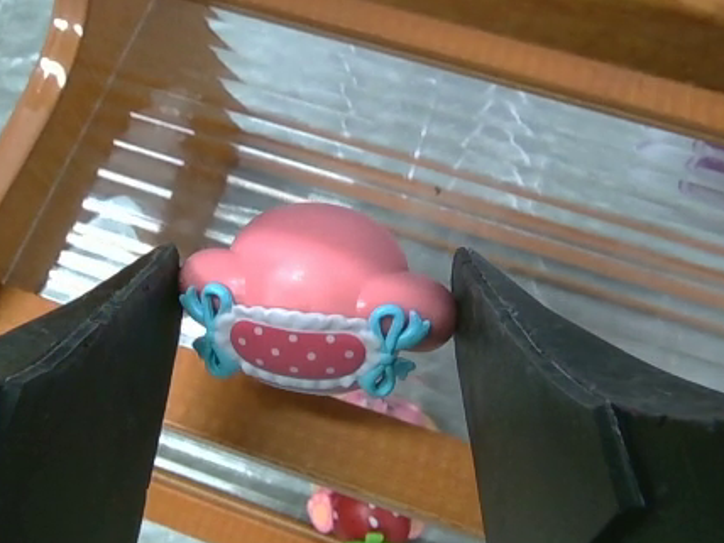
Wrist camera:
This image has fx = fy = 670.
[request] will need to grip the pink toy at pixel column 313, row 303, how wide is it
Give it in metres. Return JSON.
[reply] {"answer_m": 0.054}
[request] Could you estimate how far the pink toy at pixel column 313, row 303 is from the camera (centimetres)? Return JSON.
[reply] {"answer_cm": 12.5}
